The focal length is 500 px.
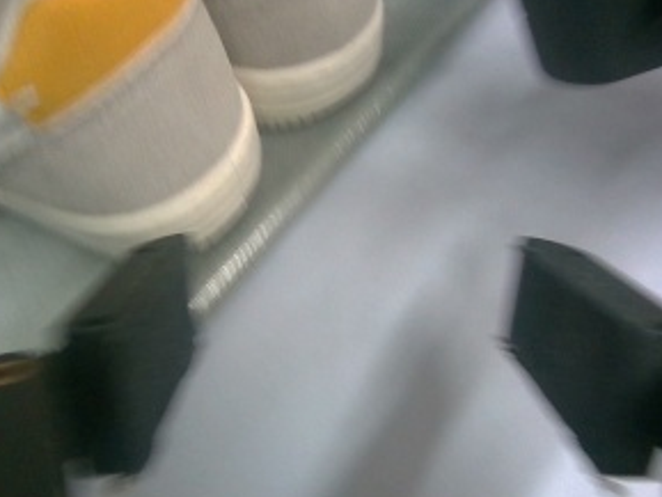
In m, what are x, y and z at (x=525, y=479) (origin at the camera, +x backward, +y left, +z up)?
(-0.115, -0.045, -0.053)

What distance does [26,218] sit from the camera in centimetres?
14.6

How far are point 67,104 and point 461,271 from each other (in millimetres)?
105

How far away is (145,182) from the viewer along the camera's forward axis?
11.0 centimetres

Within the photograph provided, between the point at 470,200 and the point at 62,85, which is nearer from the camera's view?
the point at 62,85

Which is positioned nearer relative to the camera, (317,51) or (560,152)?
(317,51)

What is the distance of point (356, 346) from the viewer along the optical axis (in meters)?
0.130

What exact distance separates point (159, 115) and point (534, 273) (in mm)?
80

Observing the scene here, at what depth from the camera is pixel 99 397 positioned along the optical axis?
6.5cm

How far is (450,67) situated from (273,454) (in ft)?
0.457

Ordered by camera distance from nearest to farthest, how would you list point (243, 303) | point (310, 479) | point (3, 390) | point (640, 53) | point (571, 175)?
point (3, 390), point (640, 53), point (310, 479), point (243, 303), point (571, 175)

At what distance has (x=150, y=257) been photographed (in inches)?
3.43

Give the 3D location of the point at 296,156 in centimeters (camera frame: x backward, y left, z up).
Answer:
(-15.3, 1.1, 2.8)

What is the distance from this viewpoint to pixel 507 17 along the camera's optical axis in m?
0.190

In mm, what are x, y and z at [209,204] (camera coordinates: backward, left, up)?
(-125, 31, 11)

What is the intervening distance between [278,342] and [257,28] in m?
0.083

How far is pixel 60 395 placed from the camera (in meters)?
0.063

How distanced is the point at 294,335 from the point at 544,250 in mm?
67

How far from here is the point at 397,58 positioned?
0.171m

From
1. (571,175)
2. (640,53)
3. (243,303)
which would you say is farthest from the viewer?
(571,175)

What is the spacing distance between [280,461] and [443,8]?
0.535ft

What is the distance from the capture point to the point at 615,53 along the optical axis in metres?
0.081

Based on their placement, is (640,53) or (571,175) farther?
(571,175)
